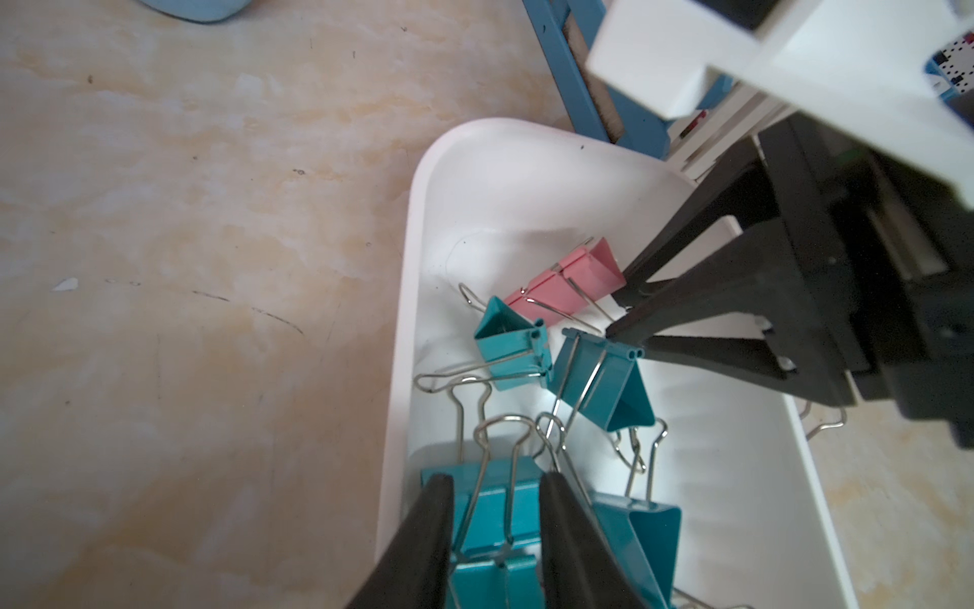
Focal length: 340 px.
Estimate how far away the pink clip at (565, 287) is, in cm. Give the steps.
Physical size ≈ 2.4 cm
Endpoints: (553, 266), (578, 310)
Apparent size = √((578 - 553)² + (310 - 266)²) = 51 px
Depth = focal length × physical size / apparent size = 340 × 2.4 / 51 = 16.0 cm
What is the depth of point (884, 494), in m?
0.233
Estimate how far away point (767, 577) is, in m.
0.143
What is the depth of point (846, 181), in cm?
9.3
